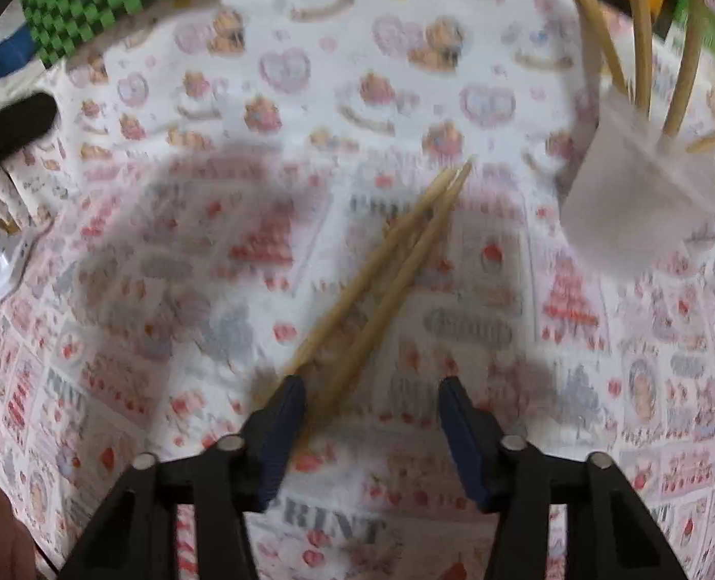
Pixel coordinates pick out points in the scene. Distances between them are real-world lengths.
The point at (x=320, y=58) lies at a distance from the point at (x=558, y=530) of about 11.1 inches.
Seen from the camera, the point at (x=546, y=179) lies further off than the point at (x=320, y=58) by about 1.6 inches.
The distance of the point at (x=546, y=179) from the point at (x=277, y=335) is about 8.4 inches.
Taking the point at (x=485, y=471) as the reference, the point at (x=558, y=530) is farther away by 0.8 inches.
As far as I can tell, the point at (x=419, y=49) is 5.4 inches from the camera.
